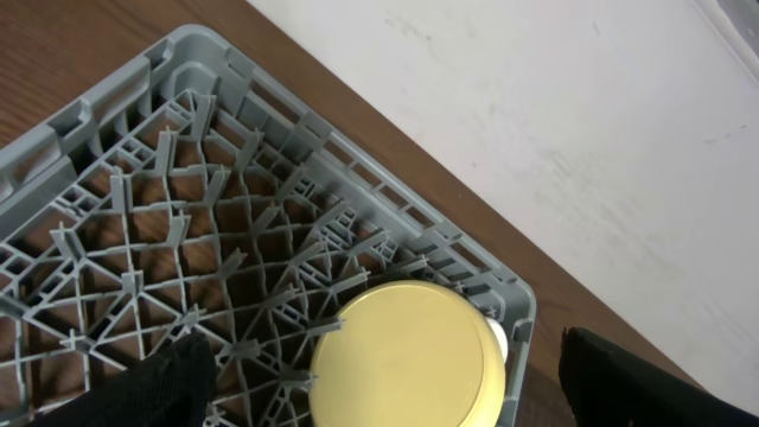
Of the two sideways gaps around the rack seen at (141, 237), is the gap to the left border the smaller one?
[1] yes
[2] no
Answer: [1] yes
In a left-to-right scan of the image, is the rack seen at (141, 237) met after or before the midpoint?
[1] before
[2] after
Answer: [1] before
